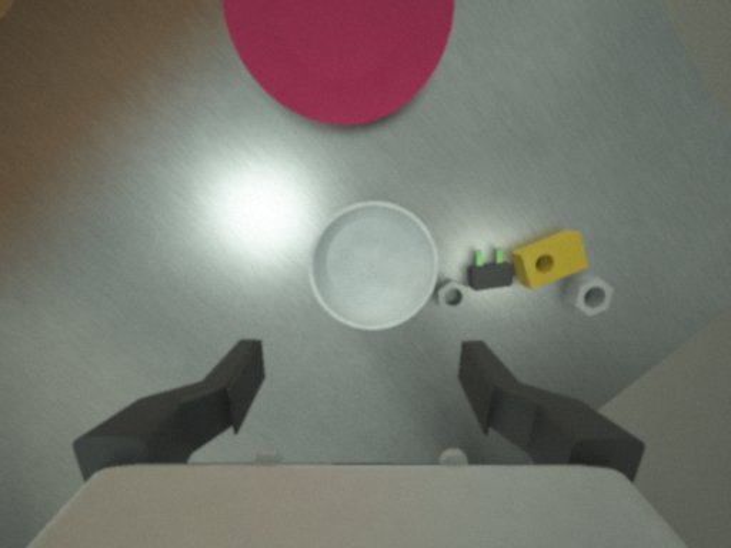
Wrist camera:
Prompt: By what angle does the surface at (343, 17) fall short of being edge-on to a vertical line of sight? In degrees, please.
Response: 90

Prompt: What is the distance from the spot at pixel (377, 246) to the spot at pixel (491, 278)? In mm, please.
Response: 128

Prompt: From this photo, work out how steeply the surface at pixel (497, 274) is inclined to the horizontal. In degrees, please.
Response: 1

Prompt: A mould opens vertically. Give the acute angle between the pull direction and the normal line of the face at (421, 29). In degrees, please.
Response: 21

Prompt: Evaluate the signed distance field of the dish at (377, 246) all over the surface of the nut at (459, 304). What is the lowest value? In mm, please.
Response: 14

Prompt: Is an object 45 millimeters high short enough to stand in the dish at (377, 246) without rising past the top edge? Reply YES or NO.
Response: NO

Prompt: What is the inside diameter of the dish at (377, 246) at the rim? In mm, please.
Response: 122

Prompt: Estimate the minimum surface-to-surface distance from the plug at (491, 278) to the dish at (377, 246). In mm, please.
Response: 43

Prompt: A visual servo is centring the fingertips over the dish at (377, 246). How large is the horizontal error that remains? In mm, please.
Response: 22

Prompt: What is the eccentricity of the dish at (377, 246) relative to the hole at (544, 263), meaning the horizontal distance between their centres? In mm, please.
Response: 182

